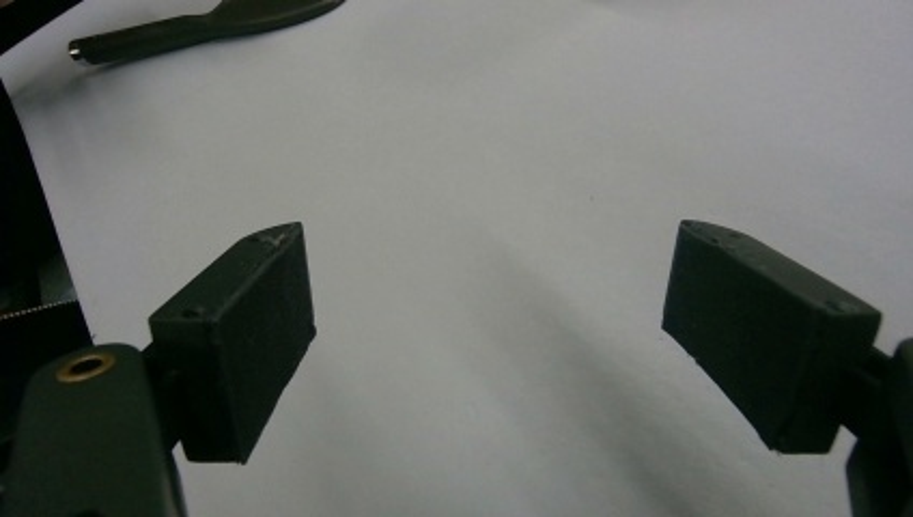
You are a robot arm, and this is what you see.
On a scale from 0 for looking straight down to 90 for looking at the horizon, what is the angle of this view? 36°.
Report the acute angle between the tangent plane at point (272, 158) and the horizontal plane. 0°.
